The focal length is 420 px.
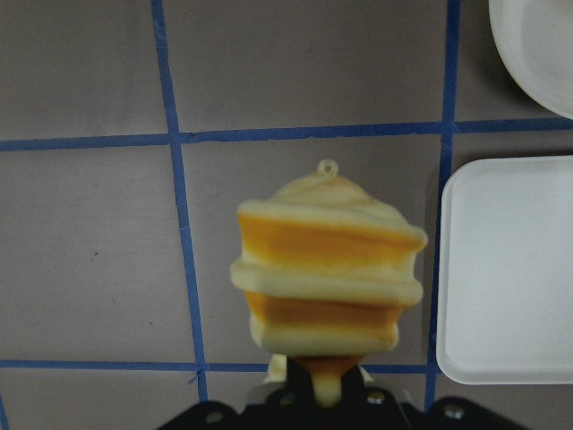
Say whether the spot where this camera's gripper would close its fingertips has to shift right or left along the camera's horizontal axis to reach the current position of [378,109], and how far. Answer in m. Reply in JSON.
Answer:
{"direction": "right", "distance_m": 0.064}

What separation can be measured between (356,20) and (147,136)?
8.09 inches

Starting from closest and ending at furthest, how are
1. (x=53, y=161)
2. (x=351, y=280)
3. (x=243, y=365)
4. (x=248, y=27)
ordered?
1. (x=351, y=280)
2. (x=248, y=27)
3. (x=53, y=161)
4. (x=243, y=365)

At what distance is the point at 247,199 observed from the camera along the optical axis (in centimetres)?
38.5

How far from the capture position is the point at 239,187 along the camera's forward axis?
38.2 cm

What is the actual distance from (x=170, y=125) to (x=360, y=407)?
31.7cm

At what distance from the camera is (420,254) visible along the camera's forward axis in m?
0.386

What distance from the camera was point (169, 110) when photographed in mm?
367

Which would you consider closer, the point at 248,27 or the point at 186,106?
the point at 248,27

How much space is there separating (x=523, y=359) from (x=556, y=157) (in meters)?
0.201

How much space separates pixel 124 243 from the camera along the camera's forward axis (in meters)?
0.407

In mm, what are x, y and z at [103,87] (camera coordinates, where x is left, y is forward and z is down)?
(163, 366, -112)

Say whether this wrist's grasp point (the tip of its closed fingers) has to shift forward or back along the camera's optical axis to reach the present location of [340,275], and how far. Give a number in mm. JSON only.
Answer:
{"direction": "back", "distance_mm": 32}

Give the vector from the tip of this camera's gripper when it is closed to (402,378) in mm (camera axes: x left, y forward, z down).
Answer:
(-105, 266, 110)

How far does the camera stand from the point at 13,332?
1.471 ft

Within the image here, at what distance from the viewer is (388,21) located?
333 mm

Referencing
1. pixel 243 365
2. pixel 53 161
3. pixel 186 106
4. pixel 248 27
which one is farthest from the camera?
pixel 243 365

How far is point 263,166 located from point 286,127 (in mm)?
40

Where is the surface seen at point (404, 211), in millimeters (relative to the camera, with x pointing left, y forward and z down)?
(-104, 376, -3)

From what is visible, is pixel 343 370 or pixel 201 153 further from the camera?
pixel 201 153

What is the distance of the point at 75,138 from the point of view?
1.251 feet

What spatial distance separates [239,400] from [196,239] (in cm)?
18.7

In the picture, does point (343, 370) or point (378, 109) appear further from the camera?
point (378, 109)

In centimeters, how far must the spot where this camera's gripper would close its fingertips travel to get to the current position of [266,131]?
24.6

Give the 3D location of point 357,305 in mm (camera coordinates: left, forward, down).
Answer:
(-21, 129, 28)

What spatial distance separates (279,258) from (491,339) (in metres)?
0.357

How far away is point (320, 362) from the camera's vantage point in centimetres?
13.1
